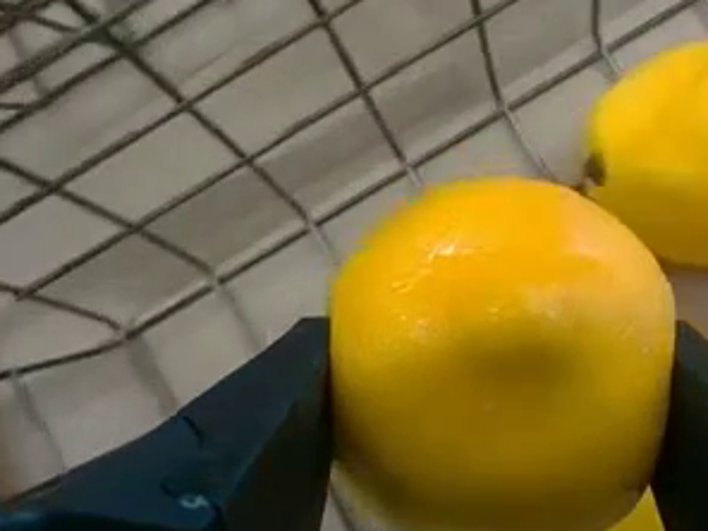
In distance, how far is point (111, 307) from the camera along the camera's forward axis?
0.693 ft

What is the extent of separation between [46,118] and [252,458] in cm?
17.4

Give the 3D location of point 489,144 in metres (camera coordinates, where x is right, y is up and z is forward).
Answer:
(0.035, 0.031, 0.195)

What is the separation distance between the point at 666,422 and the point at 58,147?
18.0cm

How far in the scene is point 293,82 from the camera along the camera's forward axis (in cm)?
20.4

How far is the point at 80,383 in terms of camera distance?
211mm

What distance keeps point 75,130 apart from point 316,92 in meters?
0.068

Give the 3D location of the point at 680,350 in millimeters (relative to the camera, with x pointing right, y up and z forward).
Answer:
(39, -10, 90)

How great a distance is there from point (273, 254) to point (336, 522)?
0.227 ft

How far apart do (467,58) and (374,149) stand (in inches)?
1.32

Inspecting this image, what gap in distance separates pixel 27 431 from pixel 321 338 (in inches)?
5.72

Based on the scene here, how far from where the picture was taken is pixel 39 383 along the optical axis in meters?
0.213

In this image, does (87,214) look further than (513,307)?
Yes

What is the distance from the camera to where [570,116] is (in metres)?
0.192

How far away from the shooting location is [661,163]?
0.478 feet

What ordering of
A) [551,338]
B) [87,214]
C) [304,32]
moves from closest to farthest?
[551,338], [304,32], [87,214]

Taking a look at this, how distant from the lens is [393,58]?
7.84 inches

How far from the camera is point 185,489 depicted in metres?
0.063

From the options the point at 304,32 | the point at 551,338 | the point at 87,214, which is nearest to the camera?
the point at 551,338

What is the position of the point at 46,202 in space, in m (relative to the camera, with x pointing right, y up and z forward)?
(-0.083, 0.018, 0.215)

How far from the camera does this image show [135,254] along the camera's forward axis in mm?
211

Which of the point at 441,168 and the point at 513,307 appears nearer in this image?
the point at 513,307

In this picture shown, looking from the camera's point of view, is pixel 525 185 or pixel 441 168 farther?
pixel 441 168
